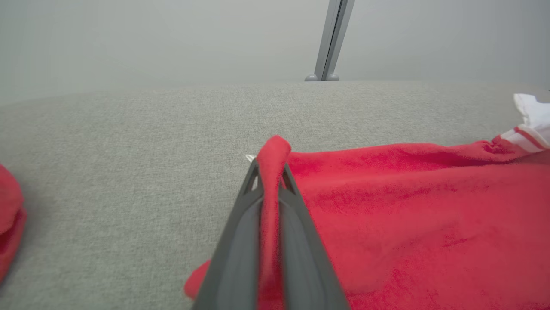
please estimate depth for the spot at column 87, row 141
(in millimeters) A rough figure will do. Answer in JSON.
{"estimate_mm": 203}

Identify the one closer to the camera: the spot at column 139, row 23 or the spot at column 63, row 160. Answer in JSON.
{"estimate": "spot at column 63, row 160"}

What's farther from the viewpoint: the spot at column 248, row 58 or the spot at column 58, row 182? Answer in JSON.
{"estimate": "spot at column 248, row 58"}

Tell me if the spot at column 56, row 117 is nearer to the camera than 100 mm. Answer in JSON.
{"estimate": false}

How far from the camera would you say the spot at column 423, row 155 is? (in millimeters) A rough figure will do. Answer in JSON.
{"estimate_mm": 179}

